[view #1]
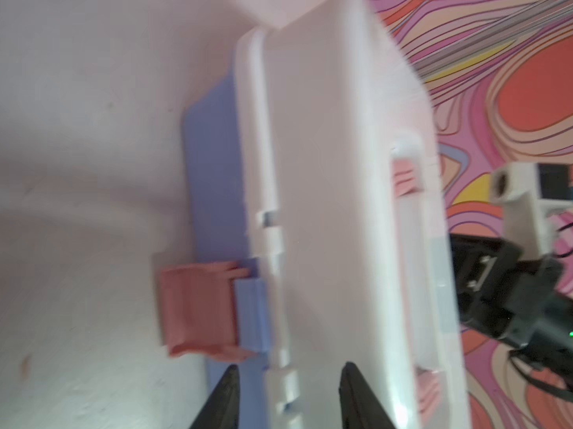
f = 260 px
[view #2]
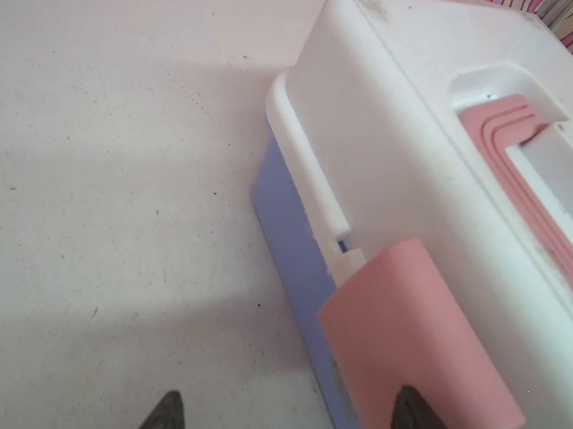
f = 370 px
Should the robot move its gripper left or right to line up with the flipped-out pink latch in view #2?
right
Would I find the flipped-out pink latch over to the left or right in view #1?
left
